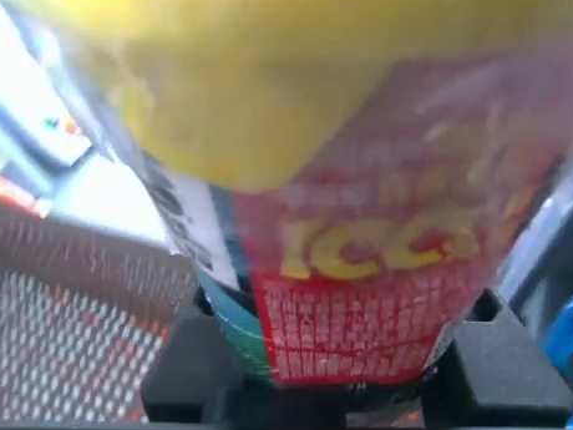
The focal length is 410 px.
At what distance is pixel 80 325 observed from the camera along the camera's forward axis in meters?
0.327

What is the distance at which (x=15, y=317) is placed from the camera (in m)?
0.340

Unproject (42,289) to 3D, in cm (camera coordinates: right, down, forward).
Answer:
(-20.8, 6.4, 35.1)

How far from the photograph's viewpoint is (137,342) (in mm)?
314

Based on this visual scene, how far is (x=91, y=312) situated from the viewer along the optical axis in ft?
1.090

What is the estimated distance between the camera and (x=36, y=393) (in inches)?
11.86

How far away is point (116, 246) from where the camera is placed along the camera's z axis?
0.975 ft

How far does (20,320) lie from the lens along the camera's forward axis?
1.106 ft

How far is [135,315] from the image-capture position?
323mm

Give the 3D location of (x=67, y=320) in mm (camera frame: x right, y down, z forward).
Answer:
(-177, 86, 331)

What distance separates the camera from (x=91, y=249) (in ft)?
1.019

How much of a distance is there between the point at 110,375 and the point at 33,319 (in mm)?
91

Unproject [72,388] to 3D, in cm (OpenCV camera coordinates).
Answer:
(-15.7, 12.8, 30.0)
